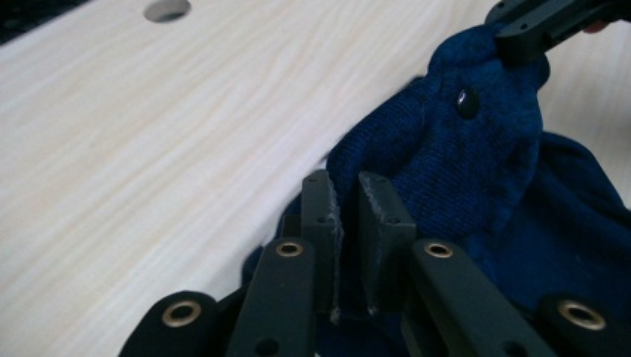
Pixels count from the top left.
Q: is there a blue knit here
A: yes
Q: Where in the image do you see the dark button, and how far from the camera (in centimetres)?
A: (468, 104), 12.5 cm
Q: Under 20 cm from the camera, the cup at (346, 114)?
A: I'd need a view that shows the cup, and this one doesn't.
